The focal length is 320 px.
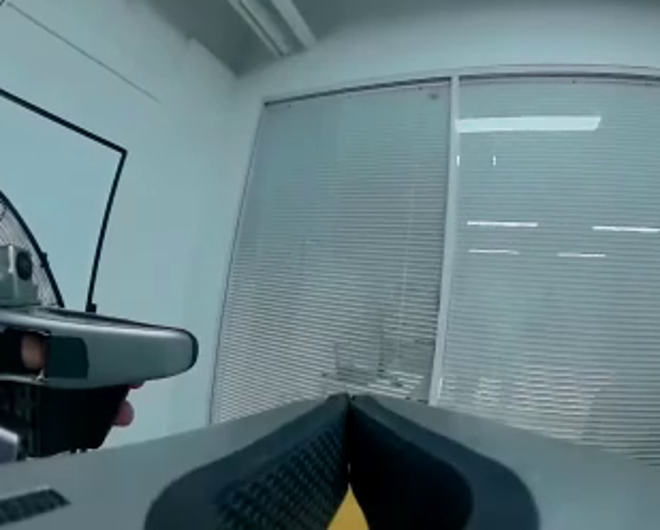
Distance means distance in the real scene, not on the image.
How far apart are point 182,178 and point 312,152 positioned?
0.814m

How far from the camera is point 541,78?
123.7 cm

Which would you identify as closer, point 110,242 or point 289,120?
point 110,242

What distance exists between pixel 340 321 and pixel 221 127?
1.511 m

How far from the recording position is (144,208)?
163.0cm

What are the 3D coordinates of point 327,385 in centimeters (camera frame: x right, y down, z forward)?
(-1.2, 57.1, 149.9)

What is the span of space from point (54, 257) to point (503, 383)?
2.043 metres

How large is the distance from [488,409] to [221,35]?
2.722 meters

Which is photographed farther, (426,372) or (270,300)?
(270,300)

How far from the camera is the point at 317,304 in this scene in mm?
1571

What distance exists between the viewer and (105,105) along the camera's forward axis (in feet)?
4.489

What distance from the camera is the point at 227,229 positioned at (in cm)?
183.7

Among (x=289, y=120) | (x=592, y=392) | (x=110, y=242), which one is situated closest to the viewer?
(x=592, y=392)

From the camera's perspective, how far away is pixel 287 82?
6.010ft

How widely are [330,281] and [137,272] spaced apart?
3.425 feet

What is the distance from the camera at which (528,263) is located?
1217mm

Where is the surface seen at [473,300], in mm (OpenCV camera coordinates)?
(601, 157, 1295)

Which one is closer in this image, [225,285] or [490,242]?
[490,242]

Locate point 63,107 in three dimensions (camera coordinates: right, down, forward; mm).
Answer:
(-1299, -715, 1196)

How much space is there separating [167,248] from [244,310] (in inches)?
22.95

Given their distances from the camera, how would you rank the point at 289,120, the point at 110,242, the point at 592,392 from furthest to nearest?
the point at 289,120
the point at 110,242
the point at 592,392

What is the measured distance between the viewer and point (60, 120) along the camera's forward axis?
1173 mm

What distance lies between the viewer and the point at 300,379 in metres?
1.558
